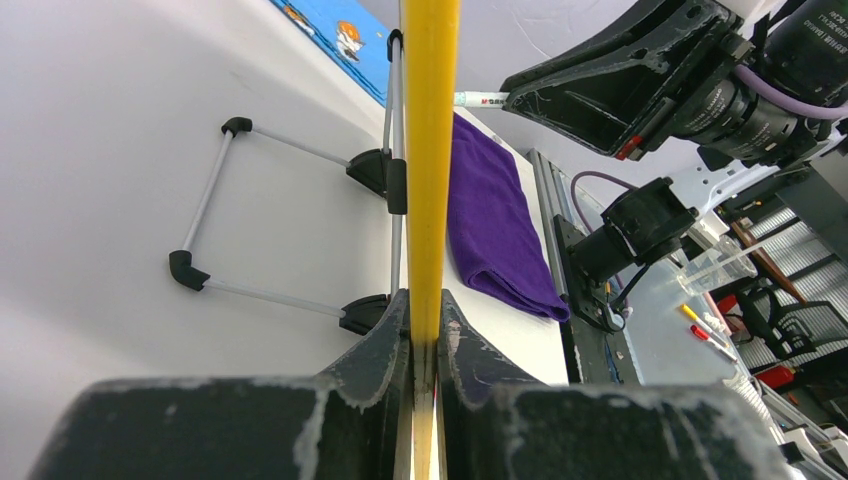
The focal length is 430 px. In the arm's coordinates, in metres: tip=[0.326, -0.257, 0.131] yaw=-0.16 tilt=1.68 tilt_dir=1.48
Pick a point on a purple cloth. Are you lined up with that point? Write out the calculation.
Purple cloth: at (496, 245)
Going straight down, the gripper lands at: (283, 426)
Gap right in the picture ≈ 0.171 m
Gap up in the picture ≈ 0.226 m
Picture right, in the arm's axes = (cos(yaw), sin(yaw)) = (cos(-0.16), sin(-0.16)) = (0.987, -0.159)
Picture up, in the arm's axes = (-sin(yaw), cos(yaw)) = (0.159, 0.987)
Move = gap right × picture right + gap up × picture up = 0.171 × (0.987, -0.159) + 0.226 × (0.159, 0.987) = (0.205, 0.196) m
New position = tip + move = (0.326, -0.257) + (0.205, 0.196) = (0.531, -0.061) m
Length of the move = √(0.205² + 0.196²) = 0.284 m
Lined up (within 0.02 m)? 0.284 ≥ 0.02, so no
